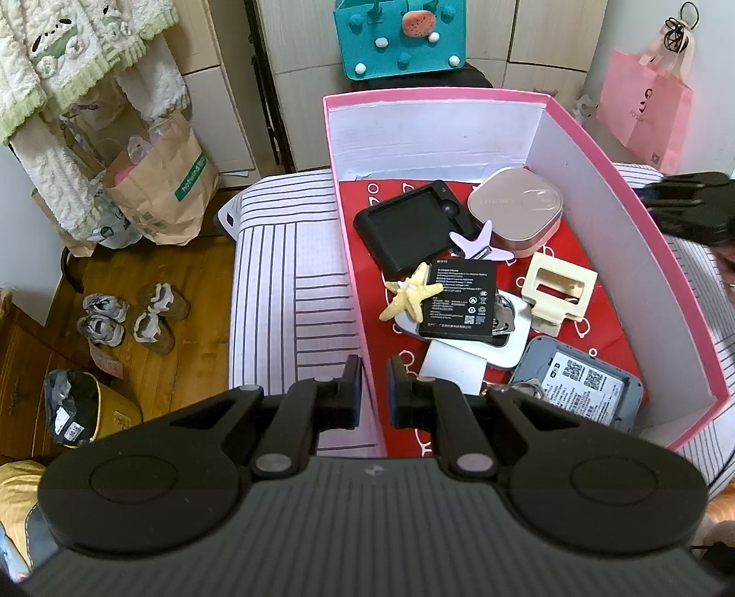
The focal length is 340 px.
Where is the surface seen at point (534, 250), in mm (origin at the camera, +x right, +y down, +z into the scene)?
(135, -28, 260)

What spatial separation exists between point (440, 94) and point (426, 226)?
11.1 cm

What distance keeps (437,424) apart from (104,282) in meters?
1.48

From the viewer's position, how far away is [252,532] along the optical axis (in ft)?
0.14

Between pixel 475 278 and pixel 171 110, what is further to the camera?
pixel 171 110

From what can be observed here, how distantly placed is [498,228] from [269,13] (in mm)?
827

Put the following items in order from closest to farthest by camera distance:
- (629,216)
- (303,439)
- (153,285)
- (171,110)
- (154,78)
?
(303,439)
(629,216)
(154,78)
(171,110)
(153,285)

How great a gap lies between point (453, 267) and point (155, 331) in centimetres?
101.3

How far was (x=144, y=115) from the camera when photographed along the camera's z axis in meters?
0.78

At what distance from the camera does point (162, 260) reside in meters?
1.14

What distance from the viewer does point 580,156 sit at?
0.760ft

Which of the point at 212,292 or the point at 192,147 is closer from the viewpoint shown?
the point at 192,147

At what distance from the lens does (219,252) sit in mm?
1150

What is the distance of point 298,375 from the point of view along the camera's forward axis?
236 mm

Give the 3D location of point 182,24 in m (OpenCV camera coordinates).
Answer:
(-0.546, -0.756, 0.666)

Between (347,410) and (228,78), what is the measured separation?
3.685 ft

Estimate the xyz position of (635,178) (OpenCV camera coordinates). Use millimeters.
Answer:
(370, -149, 359)

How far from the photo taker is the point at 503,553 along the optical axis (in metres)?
0.04

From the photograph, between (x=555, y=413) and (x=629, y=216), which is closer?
(x=555, y=413)

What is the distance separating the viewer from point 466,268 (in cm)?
24.7

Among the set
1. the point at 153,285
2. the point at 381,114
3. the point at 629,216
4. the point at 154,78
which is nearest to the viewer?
the point at 629,216

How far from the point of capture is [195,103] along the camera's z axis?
917 millimetres

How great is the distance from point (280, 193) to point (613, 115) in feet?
3.22
